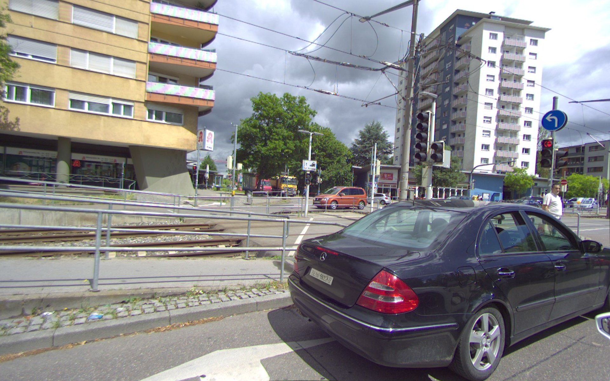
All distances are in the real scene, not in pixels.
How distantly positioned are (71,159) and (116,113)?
6339 millimetres

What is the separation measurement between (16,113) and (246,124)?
16.3 metres

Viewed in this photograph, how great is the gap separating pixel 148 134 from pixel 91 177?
6430mm

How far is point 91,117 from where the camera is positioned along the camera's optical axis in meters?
21.6

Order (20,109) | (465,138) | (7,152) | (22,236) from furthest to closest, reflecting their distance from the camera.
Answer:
1. (465,138)
2. (7,152)
3. (20,109)
4. (22,236)

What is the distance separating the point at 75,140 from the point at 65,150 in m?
3.19

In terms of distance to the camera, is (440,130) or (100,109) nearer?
(100,109)

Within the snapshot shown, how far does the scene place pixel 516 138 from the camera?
65775 millimetres

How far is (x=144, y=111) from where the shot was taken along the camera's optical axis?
23.1 m

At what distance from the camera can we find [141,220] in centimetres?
1201

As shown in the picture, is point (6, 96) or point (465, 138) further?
point (465, 138)

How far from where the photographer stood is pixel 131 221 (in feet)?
39.1

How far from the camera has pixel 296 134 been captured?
31332 mm

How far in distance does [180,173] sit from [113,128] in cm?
544

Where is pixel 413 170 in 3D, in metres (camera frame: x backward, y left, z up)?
(-54.29, -18.34, 3.76)

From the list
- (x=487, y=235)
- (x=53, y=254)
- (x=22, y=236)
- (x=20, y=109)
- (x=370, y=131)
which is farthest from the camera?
(x=370, y=131)

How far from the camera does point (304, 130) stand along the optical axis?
33.6 m

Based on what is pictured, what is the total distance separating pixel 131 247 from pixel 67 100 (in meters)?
19.3

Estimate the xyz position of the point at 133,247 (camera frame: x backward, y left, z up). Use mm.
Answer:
(-7692, 4273, -1297)

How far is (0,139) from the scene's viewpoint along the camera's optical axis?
22030 mm

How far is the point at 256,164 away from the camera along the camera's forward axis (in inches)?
1387

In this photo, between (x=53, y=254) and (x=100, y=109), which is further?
(x=100, y=109)

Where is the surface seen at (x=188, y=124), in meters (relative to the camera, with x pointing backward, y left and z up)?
(-24.40, 9.23, 5.09)
